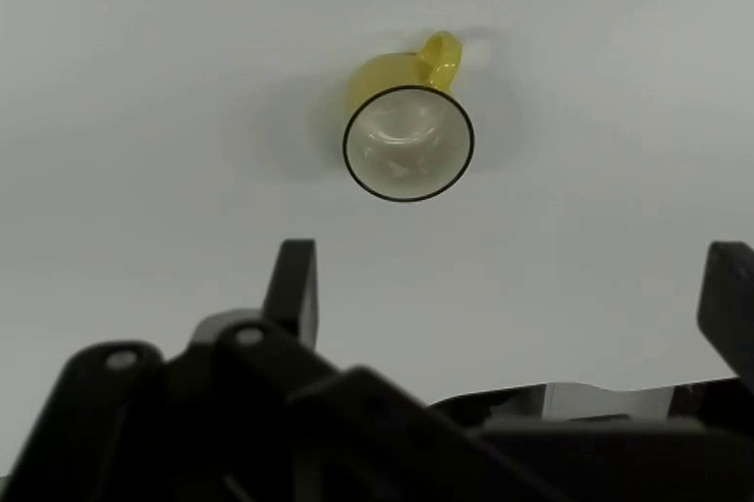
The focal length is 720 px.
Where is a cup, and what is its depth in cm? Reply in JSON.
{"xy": [407, 131], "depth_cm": 60.9}
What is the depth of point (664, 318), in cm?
74.4
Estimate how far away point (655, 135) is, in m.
0.636
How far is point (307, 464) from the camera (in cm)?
9.5
